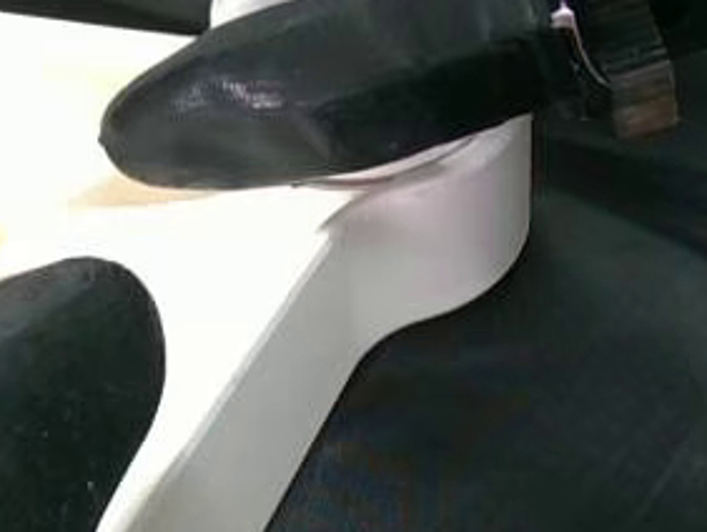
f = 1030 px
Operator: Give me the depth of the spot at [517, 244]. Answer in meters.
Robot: The camera is 0.178m from the spot at [517, 244].
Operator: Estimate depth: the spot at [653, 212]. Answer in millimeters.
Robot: 186mm from the camera.
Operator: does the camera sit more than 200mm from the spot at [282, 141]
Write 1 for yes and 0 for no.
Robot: 0
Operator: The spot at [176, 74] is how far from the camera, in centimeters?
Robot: The depth is 13.1cm.
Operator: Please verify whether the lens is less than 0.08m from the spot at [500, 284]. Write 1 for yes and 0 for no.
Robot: 0
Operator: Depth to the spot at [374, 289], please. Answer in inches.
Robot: Roughly 6.5in.
